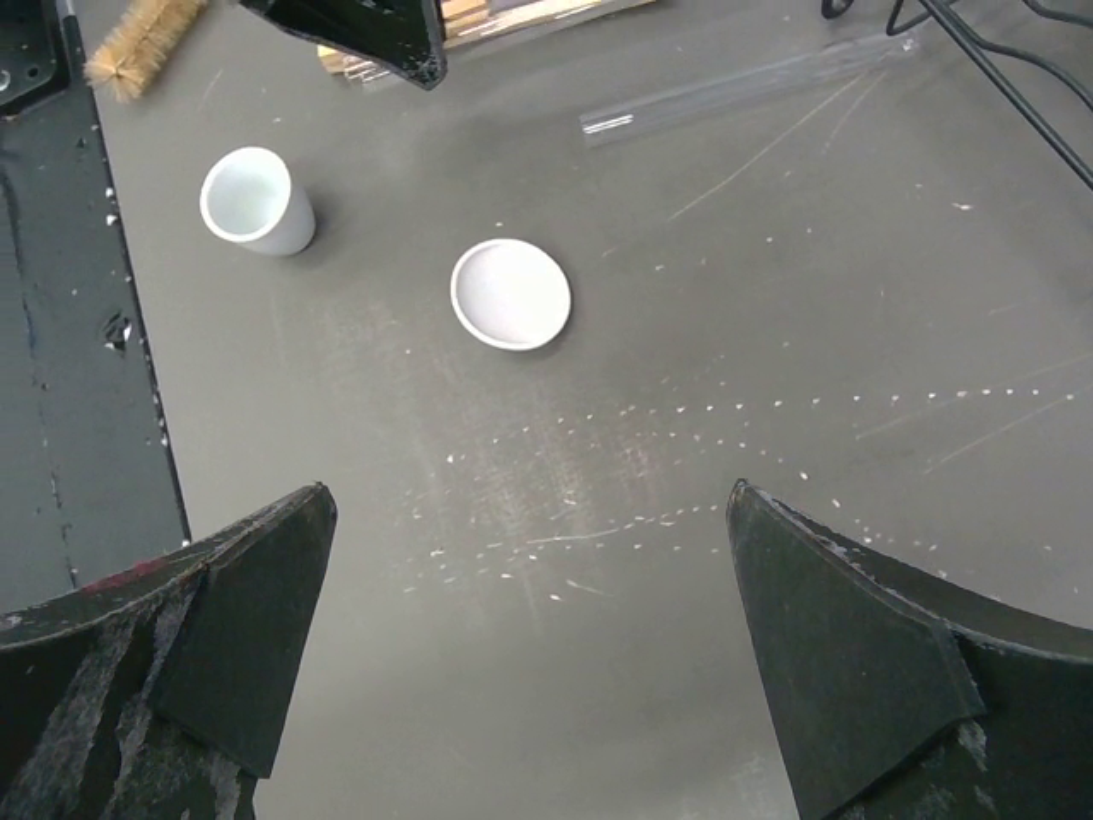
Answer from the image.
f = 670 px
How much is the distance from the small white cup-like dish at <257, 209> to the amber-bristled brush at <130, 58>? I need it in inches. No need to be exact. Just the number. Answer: 5
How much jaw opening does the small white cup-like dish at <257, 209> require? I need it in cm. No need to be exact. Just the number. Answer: 4
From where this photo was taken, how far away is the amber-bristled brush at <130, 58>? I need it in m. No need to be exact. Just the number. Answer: 0.36
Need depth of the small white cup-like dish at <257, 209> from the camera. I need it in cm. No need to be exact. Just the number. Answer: 32
